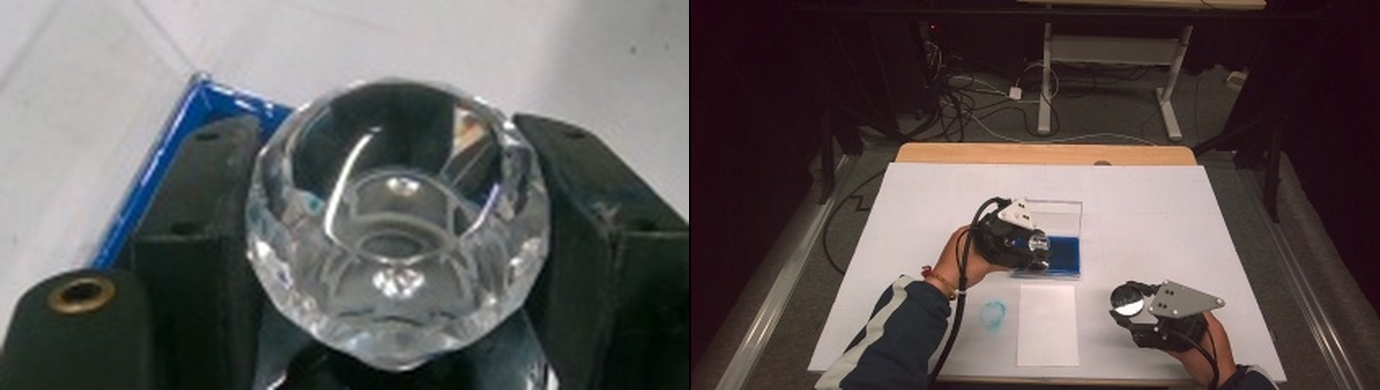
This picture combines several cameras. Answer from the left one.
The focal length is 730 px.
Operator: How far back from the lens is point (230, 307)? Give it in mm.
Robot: 81 mm
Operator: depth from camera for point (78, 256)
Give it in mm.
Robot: 235 mm
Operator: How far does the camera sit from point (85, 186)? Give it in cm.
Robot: 24.6 cm
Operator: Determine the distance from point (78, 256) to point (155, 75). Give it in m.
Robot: 0.072 m
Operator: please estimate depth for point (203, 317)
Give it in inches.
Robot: 3.1 in
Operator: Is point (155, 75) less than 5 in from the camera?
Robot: Nope
